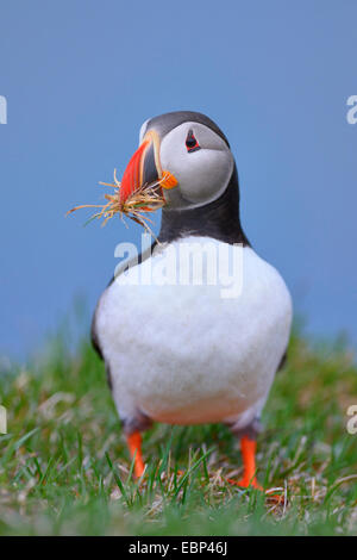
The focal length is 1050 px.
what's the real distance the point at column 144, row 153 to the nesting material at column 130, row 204 about 3.0 centimeters
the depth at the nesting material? about 60.1 centimeters
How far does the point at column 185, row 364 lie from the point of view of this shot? about 61.3 centimeters
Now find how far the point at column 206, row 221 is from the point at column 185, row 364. about 8.6 centimeters
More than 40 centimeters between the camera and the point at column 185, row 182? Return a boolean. true
